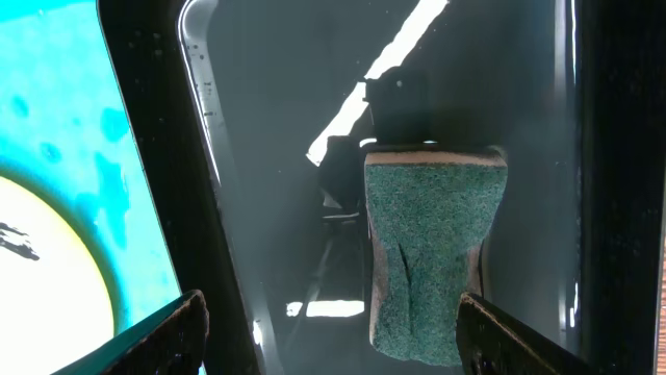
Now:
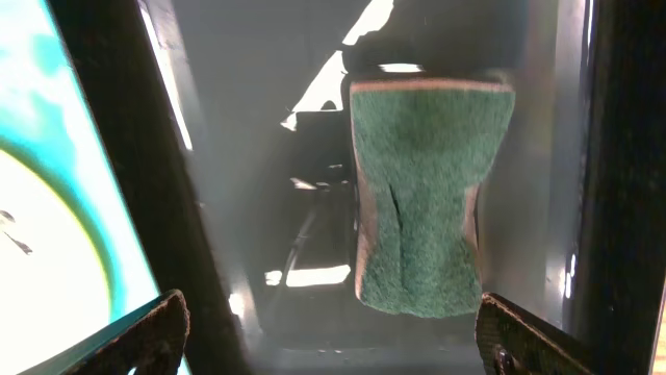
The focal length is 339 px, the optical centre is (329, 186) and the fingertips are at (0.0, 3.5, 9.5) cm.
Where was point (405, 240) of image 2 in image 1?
[413, 292]
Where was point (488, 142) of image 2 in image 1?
[485, 210]
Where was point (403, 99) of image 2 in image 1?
[409, 173]
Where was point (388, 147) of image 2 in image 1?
[397, 212]
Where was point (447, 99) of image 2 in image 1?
[447, 173]
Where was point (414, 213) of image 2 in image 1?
[421, 269]
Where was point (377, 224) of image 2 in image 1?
[388, 277]
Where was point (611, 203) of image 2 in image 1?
[604, 265]
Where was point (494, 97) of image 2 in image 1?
[489, 172]
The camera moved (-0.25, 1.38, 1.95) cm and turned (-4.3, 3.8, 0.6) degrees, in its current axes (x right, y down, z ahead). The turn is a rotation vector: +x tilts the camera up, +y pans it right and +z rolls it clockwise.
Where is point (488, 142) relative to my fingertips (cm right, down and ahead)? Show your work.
In image 1: (485, 210)
Lens distortion: small
With the camera's turn undone = (485, 210) rotated by (4.3, -3.8, -0.6) degrees = (458, 183)
Parallax in y = 183 - 142 = 41 px
Pixels from centre = 183 - 186 = -3 px
Depth = (focal length · move down - pixels from centre · move ahead) / parallax = (339 · 1.38 - (-3) · 1.95) / 41 = (467.82 - (-5.85)) / 41 = 473.67 / 41 = 11.6 cm
Right of the camera = (x - centre x) · depth / focal length = (488 - 329) · 11.6 / 339 = 5.4 cm
Down from the camera = (y - centre y) · depth / focal length = (142 - 186) · 11.6 / 339 = -1.5 cm
Offset = (right, down, depth) - fingertips = (5.4, -1.5, 11.6) - (0.0, 3.5, 9.5) = (5.4, -5.0, 2.1) cm
Is that point where the fingertips would close? no
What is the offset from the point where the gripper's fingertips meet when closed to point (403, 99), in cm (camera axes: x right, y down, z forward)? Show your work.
In image 1: (409, 173)
Lens distortion: small
With the camera's turn undone = (409, 173) rotated by (4.3, -3.8, -0.6) degrees = (386, 147)
Parallax in y = 147 - 99 = 48 px
Pixels from centre = 147 - 186 = -39 px
Depth = (focal length · move down - pixels from centre · move ahead) / parallax = (339 · 1.38 - (-39) · 1.95) / 48 = (467.82 - (-76.05)) / 48 = 543.87 / 48 = 11.3 cm
Right of the camera = (x - centre x) · depth / focal length = (403 - 329) · 11.3 / 339 = 2.5 cm
Down from the camera = (y - centre y) · depth / focal length = (99 - 186) · 11.3 / 339 = -2.9 cm
Offset = (right, down, depth) - fingertips = (2.5, -2.9, 11.3) - (0.0, 3.5, 9.5) = (2.5, -6.4, 1.8) cm
Is that point where the fingertips would close? no
